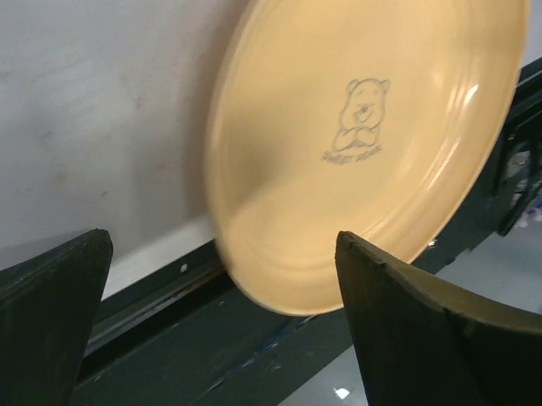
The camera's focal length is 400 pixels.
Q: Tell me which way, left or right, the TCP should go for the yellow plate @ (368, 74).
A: Right, I think.
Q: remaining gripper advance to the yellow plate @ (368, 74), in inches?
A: The yellow plate @ (368, 74): 3.3 in.
